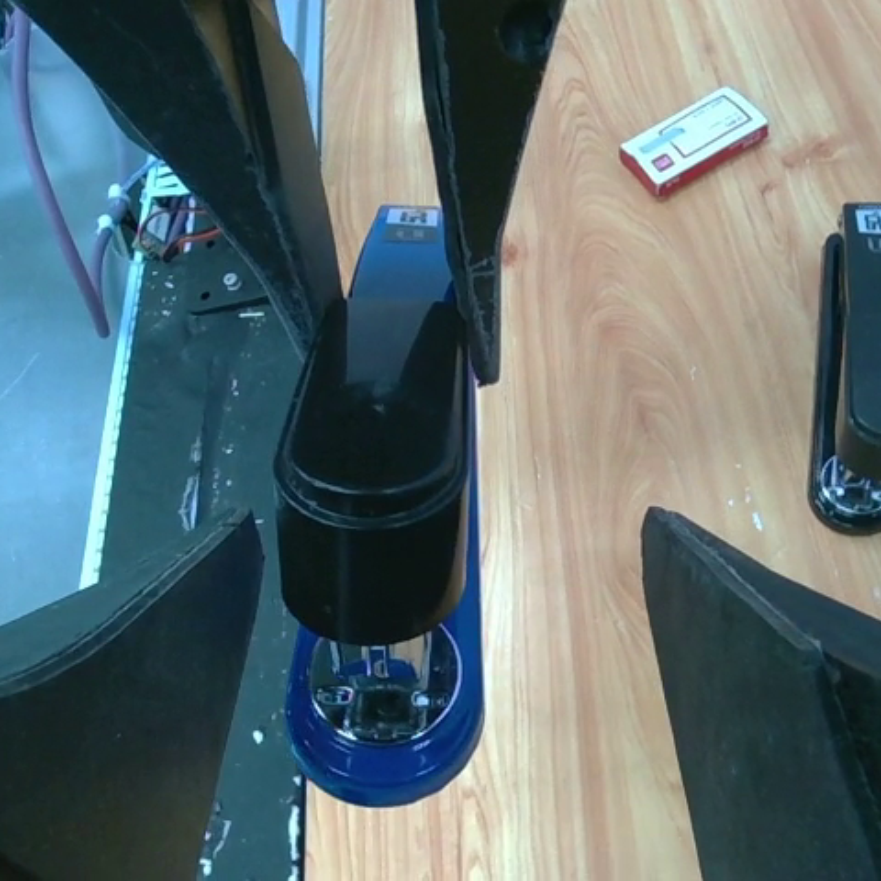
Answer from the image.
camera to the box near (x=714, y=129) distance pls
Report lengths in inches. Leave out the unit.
16.8
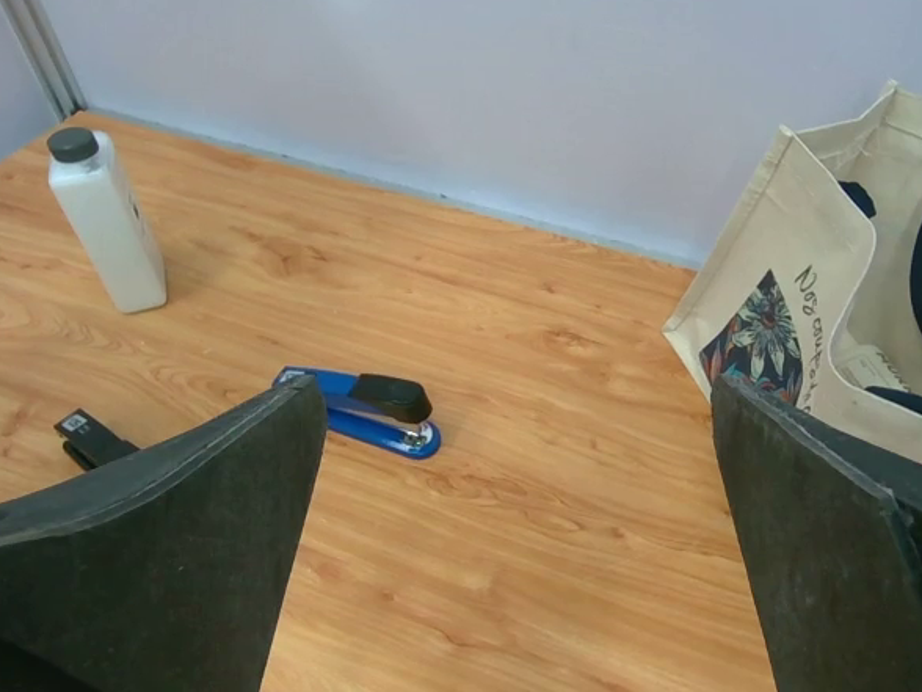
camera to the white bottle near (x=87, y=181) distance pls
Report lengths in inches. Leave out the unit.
22.0
